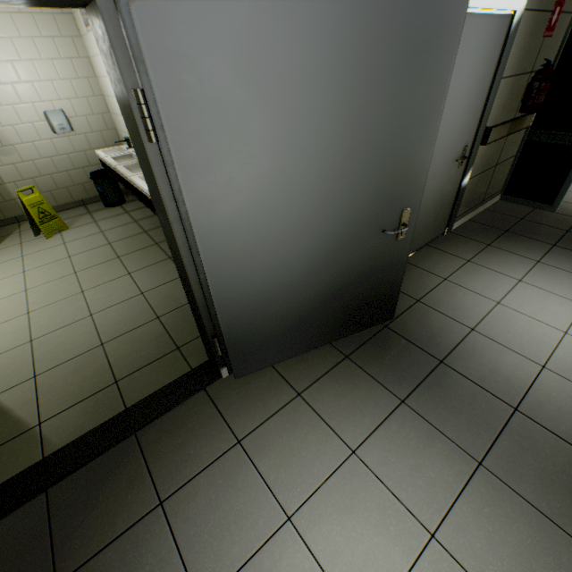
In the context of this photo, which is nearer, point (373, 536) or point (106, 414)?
point (373, 536)

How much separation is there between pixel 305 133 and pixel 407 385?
177 centimetres

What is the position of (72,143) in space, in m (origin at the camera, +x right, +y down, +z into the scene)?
(-3.59, -2.40, 4.82)

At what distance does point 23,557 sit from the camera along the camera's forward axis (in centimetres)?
143

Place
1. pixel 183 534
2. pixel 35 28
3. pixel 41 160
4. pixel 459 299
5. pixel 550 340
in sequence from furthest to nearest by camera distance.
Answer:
pixel 41 160 → pixel 35 28 → pixel 459 299 → pixel 550 340 → pixel 183 534

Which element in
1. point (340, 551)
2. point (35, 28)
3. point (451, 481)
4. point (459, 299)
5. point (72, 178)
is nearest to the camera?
point (340, 551)

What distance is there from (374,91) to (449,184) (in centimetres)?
224

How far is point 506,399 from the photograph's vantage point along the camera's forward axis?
1.92 metres

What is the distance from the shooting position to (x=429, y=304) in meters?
2.69

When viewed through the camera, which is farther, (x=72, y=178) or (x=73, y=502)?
(x=72, y=178)

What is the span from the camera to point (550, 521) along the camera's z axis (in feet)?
4.66

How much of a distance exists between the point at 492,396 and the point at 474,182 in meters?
2.77

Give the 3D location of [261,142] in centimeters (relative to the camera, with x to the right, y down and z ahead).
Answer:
(-11, -64, 128)

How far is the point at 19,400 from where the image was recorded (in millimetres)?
2131

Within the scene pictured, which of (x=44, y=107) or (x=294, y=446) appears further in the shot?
(x=44, y=107)

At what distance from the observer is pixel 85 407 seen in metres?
2.06

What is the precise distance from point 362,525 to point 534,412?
134 centimetres

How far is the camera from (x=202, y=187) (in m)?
1.29

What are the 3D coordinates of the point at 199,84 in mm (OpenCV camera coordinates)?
(-325, -760, 1079)

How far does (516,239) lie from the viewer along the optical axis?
349cm

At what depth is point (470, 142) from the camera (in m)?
2.99

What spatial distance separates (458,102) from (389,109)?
162 cm

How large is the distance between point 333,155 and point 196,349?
72.5 inches
